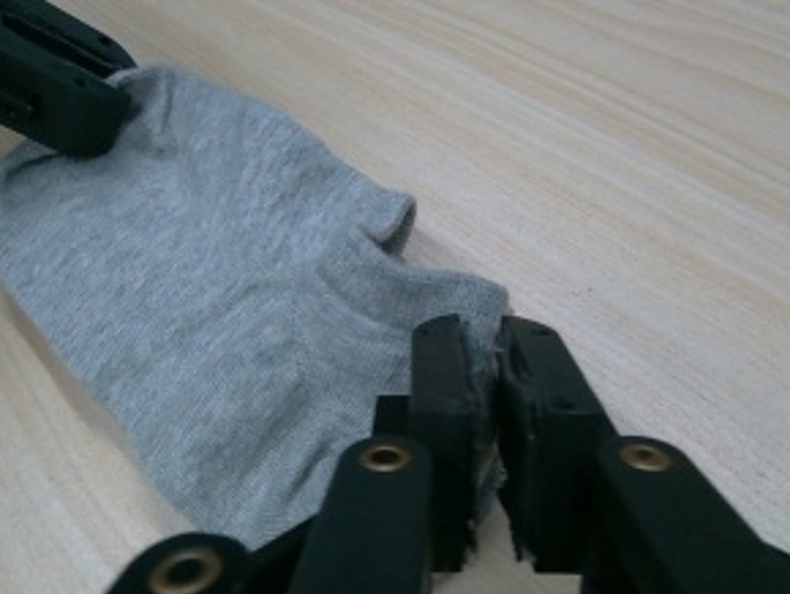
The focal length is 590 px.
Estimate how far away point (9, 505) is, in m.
0.133
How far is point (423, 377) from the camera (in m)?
0.081
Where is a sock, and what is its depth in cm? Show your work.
Pixel: (219, 292)
Edge pixels: (91, 390), (361, 174)
Span in pixels = √((361 − 91)² + (390 − 174)²) = 346 px
True span ≈ 7.2 cm
Depth = focal length × true span ÷ span in pixels = 590 × 7.2 ÷ 346 = 12.3 cm
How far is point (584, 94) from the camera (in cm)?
18.1
